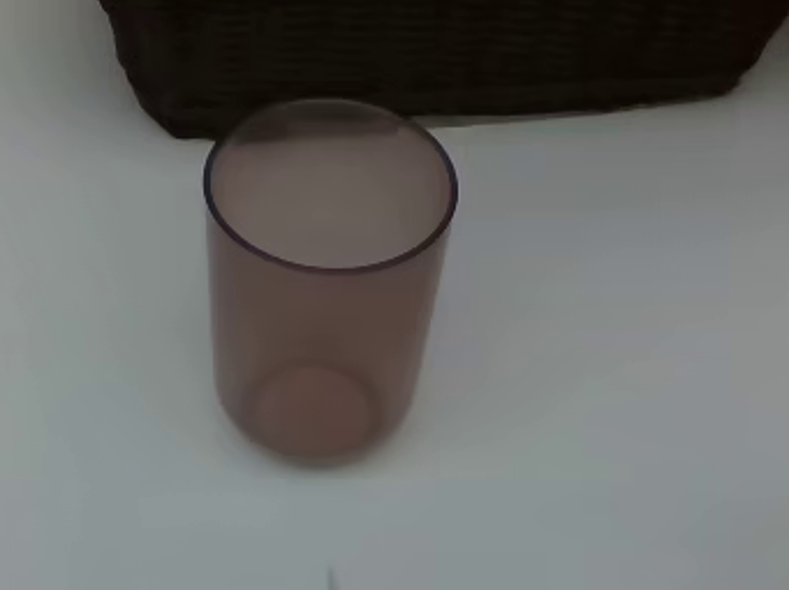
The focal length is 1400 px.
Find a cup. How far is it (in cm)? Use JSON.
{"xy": [329, 193], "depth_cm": 39.8}
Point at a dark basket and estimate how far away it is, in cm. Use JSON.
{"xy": [413, 1], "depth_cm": 47.4}
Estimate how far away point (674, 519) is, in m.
0.43
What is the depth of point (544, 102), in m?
0.53
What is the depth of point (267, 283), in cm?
36.0
